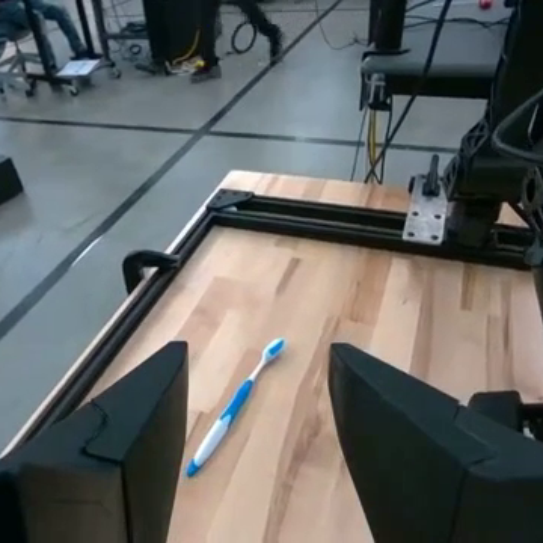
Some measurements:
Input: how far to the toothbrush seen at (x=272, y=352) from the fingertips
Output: around 436 mm
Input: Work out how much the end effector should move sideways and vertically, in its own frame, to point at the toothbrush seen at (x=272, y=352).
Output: right by 52 mm, then down by 207 mm
